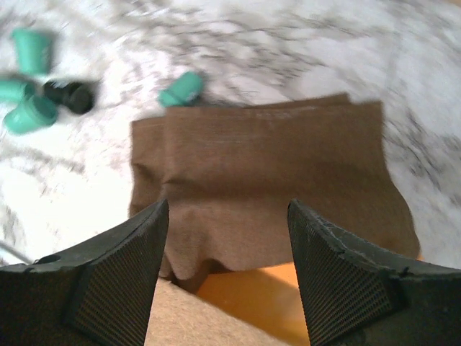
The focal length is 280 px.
### Is the teal capsule @ (186, 88) slimmer than 6 centimetres?
1. Yes 2. No
1. Yes

### How do I get the brown cloth @ (229, 167) to the location of the teal capsule @ (186, 88)? Answer in camera directions: left/right, up/down, forward/back.
1. 4 centimetres left, then 8 centimetres down, then 1 centimetre back 2. 4 centimetres left, then 8 centimetres up, then 1 centimetre back 3. 4 centimetres right, then 8 centimetres down, then 1 centimetre back 4. 4 centimetres right, then 8 centimetres up, then 1 centimetre back
2. 4 centimetres left, then 8 centimetres up, then 1 centimetre back

